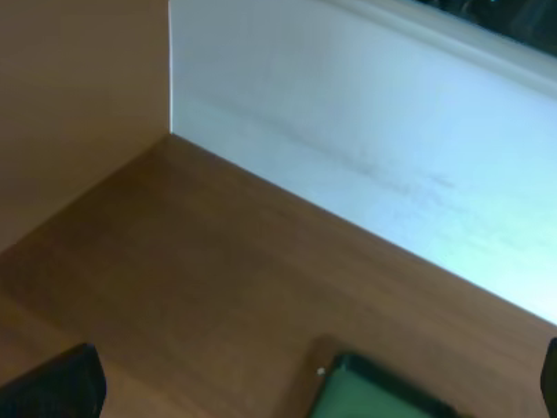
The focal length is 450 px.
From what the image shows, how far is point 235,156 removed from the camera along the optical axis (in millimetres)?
890

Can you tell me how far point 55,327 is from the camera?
2.002 ft

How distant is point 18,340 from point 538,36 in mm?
909

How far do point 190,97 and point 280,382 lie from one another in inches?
21.12

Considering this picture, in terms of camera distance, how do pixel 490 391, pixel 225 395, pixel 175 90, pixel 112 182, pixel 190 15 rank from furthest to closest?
pixel 175 90 → pixel 112 182 → pixel 190 15 → pixel 490 391 → pixel 225 395

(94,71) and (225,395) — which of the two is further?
(94,71)

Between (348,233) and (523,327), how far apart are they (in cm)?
33.5

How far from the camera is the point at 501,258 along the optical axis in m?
0.709

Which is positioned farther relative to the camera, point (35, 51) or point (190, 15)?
point (190, 15)

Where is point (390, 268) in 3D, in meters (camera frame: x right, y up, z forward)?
(0.194, -0.102, 0.757)

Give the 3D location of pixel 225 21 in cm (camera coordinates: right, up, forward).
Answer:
(-8.3, 29.8, 72.1)

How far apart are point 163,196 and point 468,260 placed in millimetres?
539

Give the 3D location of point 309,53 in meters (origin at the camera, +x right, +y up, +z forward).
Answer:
(0.048, 0.236, 0.675)

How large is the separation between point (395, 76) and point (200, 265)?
1.333 ft

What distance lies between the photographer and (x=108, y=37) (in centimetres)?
68.2

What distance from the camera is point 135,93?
2.593 feet

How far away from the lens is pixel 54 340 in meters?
0.598

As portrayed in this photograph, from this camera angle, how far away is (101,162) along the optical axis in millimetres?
788

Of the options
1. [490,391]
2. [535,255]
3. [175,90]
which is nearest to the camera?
[490,391]

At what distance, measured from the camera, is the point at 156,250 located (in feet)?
2.352

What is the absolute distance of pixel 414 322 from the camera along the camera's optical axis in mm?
687

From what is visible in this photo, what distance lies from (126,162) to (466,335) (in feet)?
2.168

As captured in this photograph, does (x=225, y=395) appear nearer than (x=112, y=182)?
Yes
